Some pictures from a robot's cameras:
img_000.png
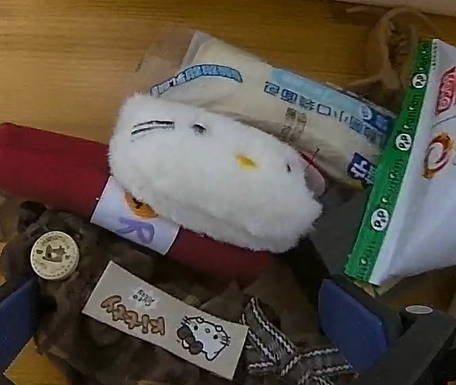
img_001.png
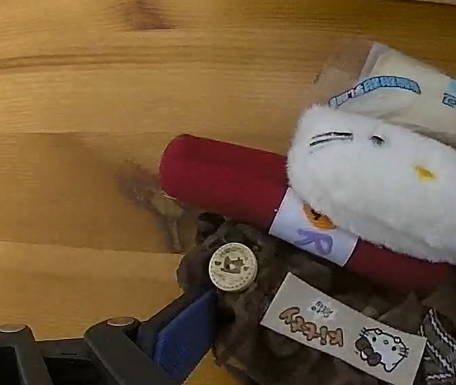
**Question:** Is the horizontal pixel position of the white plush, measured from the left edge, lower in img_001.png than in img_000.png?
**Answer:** no

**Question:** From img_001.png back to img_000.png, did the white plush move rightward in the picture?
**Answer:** no

